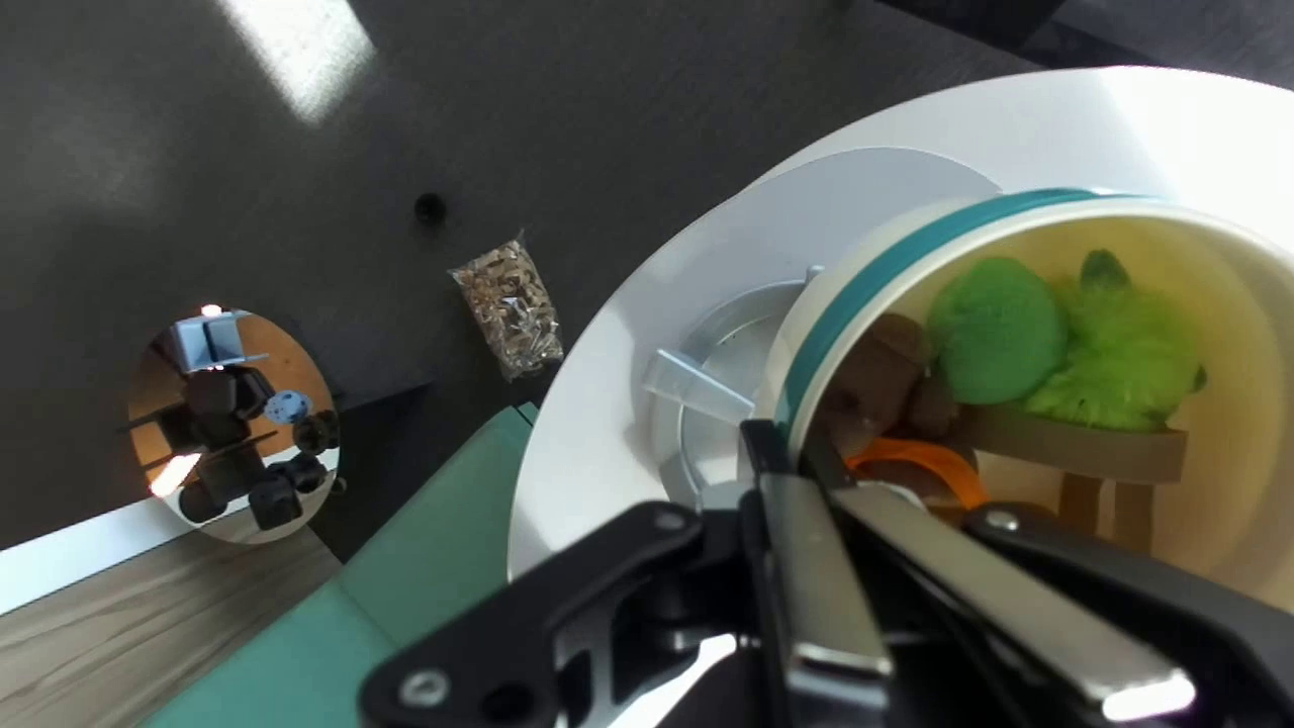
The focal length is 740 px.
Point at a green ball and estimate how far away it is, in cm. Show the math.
Location: (995, 325)
Edges: (968, 271), (1028, 394)
Apparent size = sqrt((1028 - 968)**2 + (394 - 271)**2) = 137 px
Real size ~ 3.3 cm
Depth = focal length * real size / apparent size = 740 * 3.3 / 137 = 17.8 cm
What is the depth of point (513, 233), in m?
1.593
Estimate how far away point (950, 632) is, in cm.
9.1
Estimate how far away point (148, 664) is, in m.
1.307
